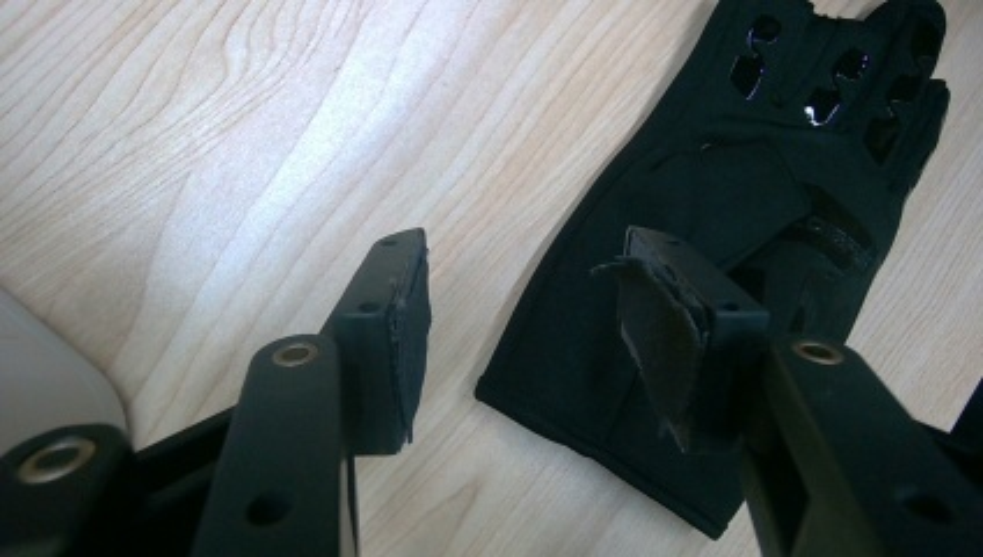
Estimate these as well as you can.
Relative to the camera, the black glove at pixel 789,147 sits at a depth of 175 millimetres.
